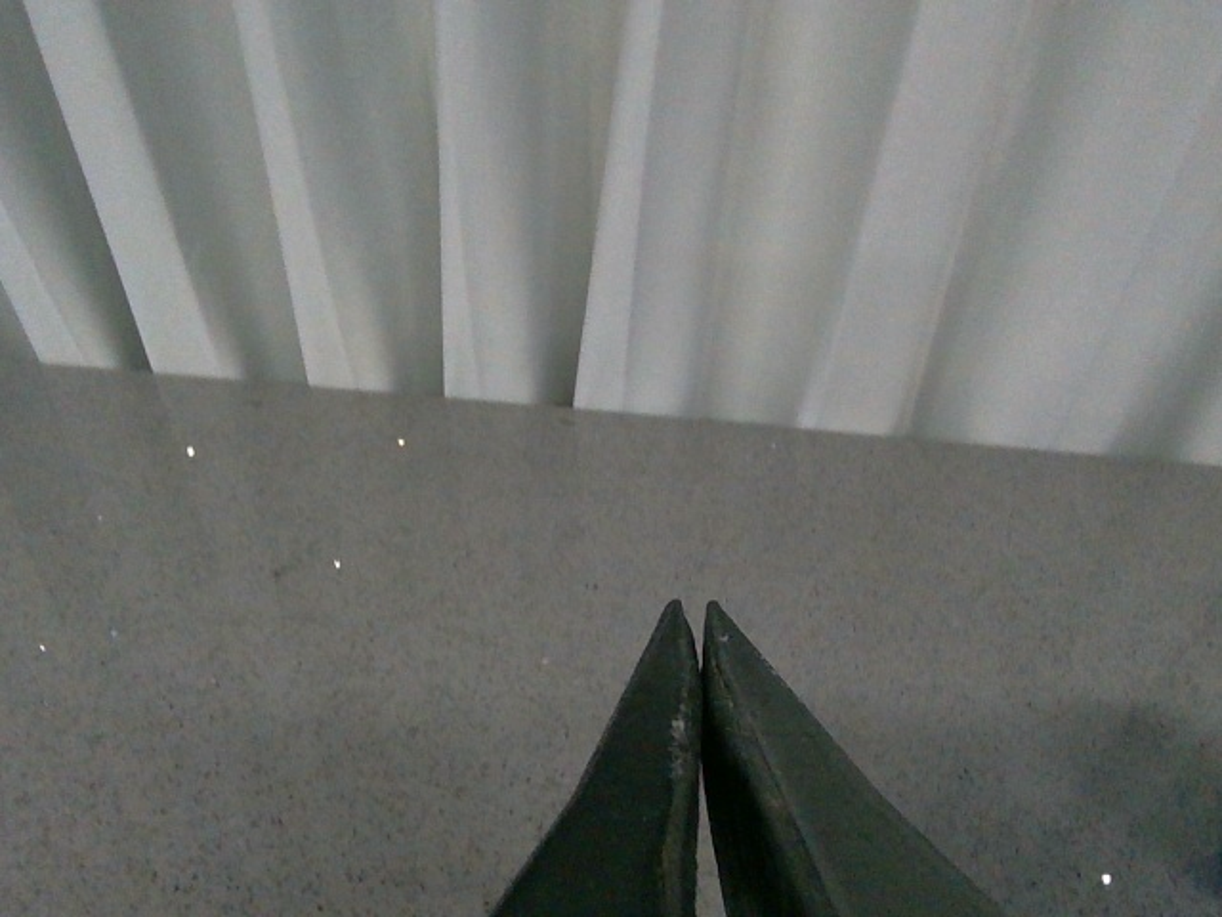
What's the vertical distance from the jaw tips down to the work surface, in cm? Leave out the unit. 26.0
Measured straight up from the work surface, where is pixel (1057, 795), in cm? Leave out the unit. 0.0
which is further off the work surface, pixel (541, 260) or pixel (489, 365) pixel (541, 260)
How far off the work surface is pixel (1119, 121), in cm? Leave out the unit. 26.3
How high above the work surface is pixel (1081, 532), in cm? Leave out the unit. 0.0
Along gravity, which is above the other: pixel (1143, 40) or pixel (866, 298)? pixel (1143, 40)
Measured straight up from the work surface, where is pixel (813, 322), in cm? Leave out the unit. 9.6
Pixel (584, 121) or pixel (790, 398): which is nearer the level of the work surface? pixel (790, 398)
